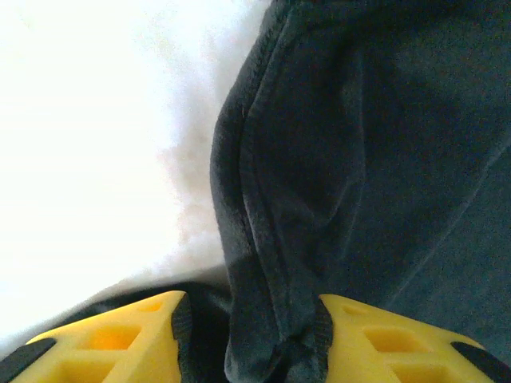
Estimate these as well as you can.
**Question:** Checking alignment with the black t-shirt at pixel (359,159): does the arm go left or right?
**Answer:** right

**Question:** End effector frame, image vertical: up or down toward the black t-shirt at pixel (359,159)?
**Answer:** up

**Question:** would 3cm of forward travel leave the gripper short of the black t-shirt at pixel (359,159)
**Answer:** Yes.

